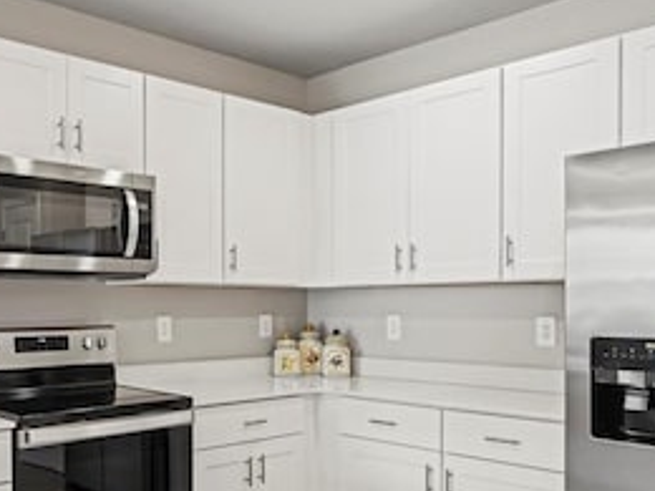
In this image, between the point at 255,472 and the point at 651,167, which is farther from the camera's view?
the point at 255,472

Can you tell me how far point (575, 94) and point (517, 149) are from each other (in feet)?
0.93

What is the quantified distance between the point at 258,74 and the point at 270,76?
102mm

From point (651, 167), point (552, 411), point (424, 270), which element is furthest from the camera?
point (424, 270)

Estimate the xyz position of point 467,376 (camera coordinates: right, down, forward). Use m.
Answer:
(0.62, 0.61, 3.63)

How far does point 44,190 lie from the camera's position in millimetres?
2721

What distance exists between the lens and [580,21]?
3.47m

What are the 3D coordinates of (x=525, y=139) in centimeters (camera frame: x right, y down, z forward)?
(75, -40, 324)

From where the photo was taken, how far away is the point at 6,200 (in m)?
2.61

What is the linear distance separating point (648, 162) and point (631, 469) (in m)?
0.92

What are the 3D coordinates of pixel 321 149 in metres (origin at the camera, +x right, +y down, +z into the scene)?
(-0.05, -0.47, 3.97)

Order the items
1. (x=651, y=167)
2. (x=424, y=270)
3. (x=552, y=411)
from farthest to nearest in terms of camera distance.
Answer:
1. (x=424, y=270)
2. (x=552, y=411)
3. (x=651, y=167)

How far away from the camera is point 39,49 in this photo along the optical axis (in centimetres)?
289

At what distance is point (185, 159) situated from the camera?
3.37m

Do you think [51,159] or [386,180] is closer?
[51,159]

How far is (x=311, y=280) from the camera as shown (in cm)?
389

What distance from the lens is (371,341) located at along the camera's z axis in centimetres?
401

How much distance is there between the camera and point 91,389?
10.2 ft

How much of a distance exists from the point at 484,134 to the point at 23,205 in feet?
6.15

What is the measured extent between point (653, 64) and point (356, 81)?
1645 millimetres

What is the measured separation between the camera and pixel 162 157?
327 centimetres

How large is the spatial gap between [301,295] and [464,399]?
1.35m

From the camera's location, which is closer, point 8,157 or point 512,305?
point 8,157
